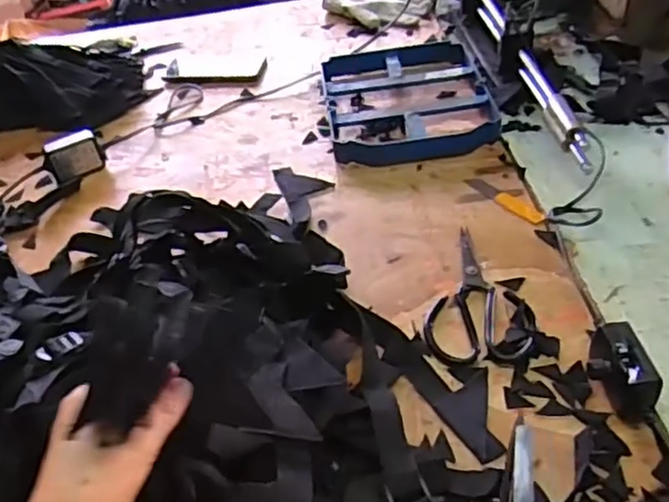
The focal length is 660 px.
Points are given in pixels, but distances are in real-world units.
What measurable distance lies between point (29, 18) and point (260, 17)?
147.9 centimetres

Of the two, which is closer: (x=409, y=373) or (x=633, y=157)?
(x=409, y=373)

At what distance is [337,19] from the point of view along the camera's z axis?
1125 millimetres

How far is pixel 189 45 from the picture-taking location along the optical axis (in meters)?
1.12

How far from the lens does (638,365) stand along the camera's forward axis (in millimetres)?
527

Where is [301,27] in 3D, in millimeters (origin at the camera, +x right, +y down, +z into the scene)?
(-56, -383, 1123)

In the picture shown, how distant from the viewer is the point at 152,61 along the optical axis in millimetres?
1083

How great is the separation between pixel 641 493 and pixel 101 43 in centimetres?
105.1

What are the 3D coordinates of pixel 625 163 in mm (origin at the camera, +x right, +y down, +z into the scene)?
(336, -101, 758)

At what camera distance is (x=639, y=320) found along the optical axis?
1.973 feet

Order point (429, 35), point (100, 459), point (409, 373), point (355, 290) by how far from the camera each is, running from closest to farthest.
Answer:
point (100, 459), point (409, 373), point (355, 290), point (429, 35)

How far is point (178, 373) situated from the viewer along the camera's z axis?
0.41 m

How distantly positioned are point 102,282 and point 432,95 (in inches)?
20.65

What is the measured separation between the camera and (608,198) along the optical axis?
2.349 feet

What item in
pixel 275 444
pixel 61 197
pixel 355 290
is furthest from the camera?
pixel 61 197

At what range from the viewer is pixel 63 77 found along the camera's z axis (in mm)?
966

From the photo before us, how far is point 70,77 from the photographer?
0.97m

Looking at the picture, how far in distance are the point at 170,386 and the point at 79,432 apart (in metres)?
0.07

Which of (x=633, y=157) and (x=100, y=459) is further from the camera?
(x=633, y=157)

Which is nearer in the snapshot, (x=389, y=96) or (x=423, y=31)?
(x=389, y=96)

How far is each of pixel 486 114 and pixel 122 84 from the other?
1.770 ft

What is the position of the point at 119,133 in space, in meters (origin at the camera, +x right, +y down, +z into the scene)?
(-0.311, -0.171, 0.948)

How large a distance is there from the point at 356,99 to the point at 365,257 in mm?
310
